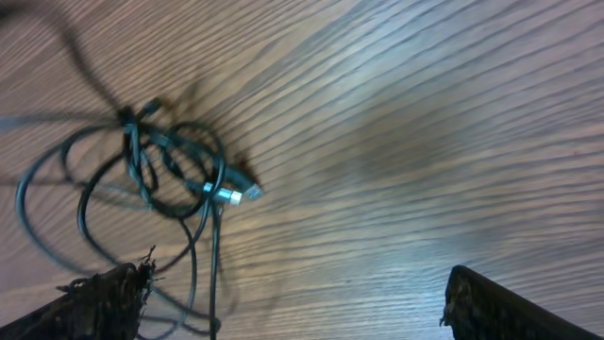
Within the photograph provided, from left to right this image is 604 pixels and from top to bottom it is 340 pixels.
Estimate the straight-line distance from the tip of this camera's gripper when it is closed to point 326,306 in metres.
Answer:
0.18

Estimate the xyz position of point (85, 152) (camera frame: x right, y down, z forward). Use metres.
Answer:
(-0.209, -0.015, 0.297)

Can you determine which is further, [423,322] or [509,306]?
[423,322]

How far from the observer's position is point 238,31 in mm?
225

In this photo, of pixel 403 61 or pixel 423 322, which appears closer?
pixel 403 61

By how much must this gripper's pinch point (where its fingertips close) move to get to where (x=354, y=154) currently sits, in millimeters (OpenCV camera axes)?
(39, -45, 124)

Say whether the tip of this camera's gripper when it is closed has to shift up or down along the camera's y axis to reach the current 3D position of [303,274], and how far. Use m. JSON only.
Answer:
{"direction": "down", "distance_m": 0.053}

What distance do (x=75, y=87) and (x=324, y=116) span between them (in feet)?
0.78

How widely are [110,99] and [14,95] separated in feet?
0.41

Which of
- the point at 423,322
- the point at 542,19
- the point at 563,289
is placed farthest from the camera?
the point at 423,322

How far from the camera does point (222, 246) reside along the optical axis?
272mm

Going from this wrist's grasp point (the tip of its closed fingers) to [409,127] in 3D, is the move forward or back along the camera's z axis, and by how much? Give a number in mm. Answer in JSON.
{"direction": "forward", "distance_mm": 109}

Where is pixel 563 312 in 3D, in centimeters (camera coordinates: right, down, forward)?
(17.5, 9.5, 20.1)

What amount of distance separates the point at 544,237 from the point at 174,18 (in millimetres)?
305

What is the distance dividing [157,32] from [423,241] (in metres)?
0.26

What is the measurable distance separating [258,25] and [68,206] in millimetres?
278

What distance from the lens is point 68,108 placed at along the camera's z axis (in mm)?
291

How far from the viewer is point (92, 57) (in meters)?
0.27

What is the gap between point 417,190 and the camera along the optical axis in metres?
0.21

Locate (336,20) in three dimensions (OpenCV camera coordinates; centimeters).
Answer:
(2.5, -9.8, 20.3)

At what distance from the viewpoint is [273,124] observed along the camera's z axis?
232mm

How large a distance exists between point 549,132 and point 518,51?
0.05 meters

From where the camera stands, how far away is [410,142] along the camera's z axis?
0.676 feet

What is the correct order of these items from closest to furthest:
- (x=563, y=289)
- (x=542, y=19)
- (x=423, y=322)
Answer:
1. (x=542, y=19)
2. (x=563, y=289)
3. (x=423, y=322)

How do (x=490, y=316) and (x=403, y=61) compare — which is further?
(x=403, y=61)

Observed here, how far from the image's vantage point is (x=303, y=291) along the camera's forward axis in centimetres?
25.7

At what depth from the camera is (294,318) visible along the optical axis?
26.6 cm
